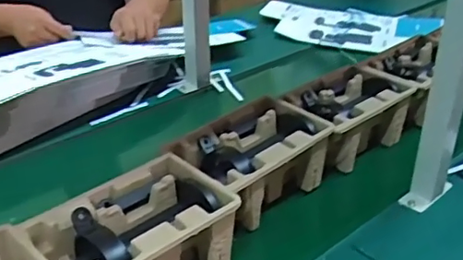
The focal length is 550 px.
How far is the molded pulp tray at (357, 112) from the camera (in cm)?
95.5
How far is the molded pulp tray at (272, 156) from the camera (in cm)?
81.6
